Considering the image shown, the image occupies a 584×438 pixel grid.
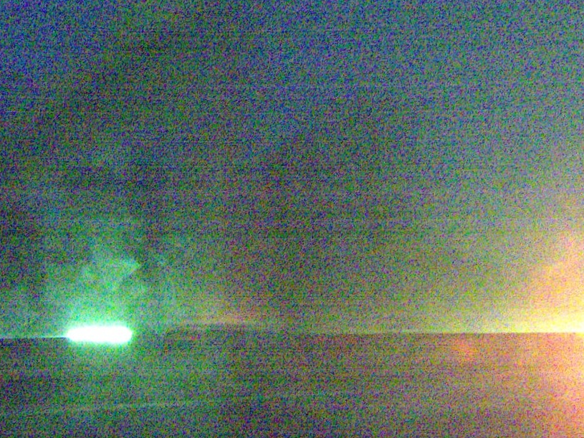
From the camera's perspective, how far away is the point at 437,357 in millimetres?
14450

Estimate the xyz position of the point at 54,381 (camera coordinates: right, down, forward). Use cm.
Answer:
(-339, 221, 963)

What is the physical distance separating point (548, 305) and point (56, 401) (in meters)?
9.41

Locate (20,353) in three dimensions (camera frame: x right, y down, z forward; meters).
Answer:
(-3.86, 1.82, 9.56)

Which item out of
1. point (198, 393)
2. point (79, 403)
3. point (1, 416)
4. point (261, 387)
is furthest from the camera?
point (261, 387)

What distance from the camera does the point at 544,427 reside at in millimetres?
8475

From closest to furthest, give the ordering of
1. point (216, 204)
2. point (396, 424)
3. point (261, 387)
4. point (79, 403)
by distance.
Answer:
1. point (396, 424)
2. point (79, 403)
3. point (261, 387)
4. point (216, 204)

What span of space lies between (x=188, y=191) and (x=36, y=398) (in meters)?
4.95

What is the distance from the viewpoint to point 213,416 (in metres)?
8.47

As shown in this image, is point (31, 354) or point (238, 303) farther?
point (238, 303)

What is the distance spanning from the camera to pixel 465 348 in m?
15.2

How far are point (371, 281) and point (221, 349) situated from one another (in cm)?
5821

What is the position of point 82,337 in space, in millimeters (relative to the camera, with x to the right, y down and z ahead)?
(-3464, 1862, 11227)

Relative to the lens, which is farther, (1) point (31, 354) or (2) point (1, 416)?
(1) point (31, 354)

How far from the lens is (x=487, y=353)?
1545 cm

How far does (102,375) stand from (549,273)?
8.61m

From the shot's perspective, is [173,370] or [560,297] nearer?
[173,370]

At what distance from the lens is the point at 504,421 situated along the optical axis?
8869 millimetres

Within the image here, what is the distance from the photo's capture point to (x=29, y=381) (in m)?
9.51

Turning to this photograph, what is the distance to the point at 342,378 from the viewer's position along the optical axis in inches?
505

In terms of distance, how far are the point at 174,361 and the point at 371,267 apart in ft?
193

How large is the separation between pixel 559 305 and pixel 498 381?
1969 millimetres

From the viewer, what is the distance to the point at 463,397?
10782 millimetres
